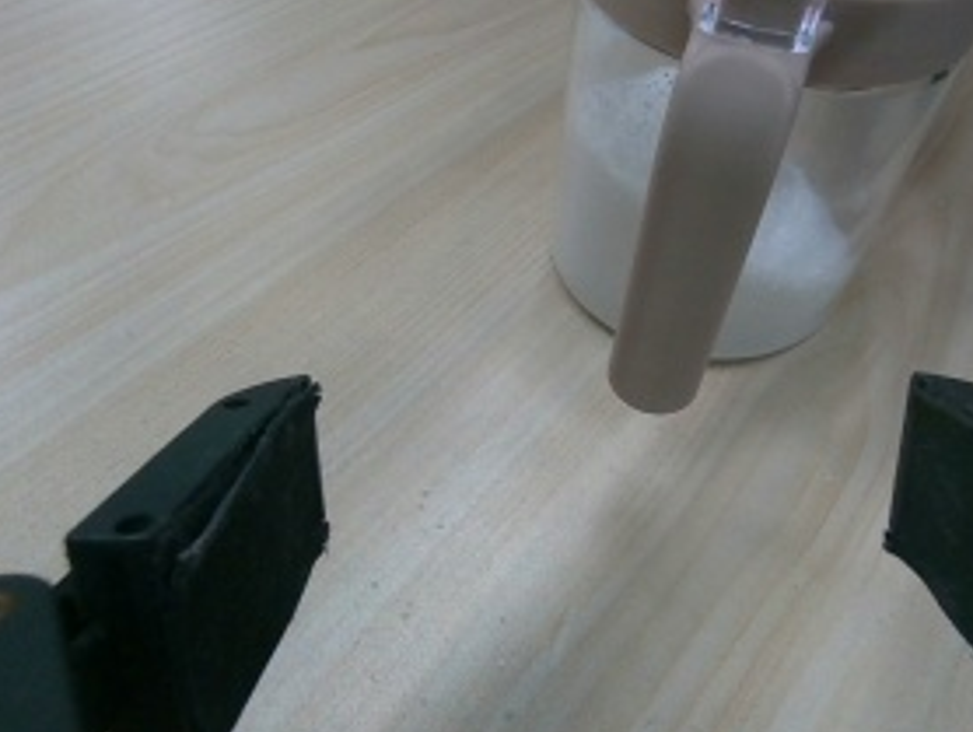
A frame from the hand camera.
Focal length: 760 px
**Question:** how far away is the beige handle at x=736, y=89 from the camera in this shot
**Answer:** roughly 0.107 m

**Question:** how wide is the beige handle at x=736, y=89, more than 0.036 m?
**Answer:** no

